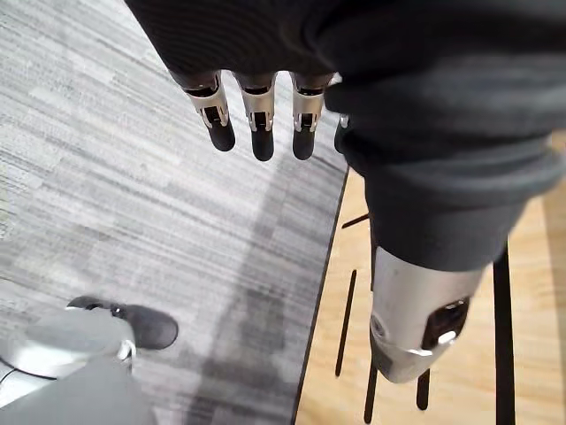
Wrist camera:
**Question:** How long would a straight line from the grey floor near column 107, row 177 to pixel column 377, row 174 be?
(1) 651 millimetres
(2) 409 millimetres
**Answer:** 1

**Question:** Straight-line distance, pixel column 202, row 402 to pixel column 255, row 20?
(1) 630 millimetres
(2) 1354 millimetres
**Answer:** 1

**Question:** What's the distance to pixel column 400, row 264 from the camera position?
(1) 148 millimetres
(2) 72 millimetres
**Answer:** 2

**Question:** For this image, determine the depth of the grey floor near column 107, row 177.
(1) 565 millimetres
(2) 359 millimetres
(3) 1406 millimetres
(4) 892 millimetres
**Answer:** 1

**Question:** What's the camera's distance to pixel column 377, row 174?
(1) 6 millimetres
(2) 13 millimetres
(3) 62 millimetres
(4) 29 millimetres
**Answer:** 3

